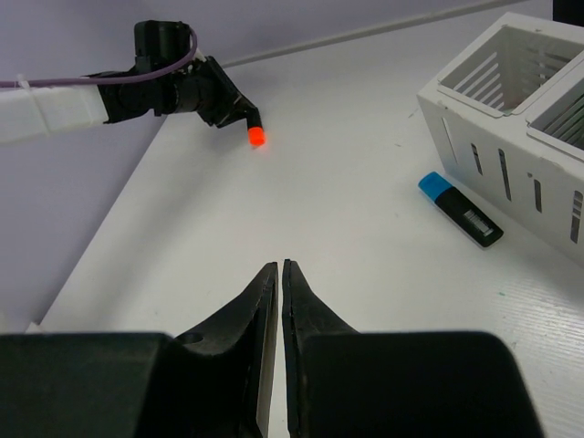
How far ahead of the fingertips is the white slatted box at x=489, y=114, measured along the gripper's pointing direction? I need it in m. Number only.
0.152
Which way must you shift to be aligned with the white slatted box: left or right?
right
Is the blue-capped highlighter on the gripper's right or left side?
right
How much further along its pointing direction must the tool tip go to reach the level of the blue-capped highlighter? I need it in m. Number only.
0.182
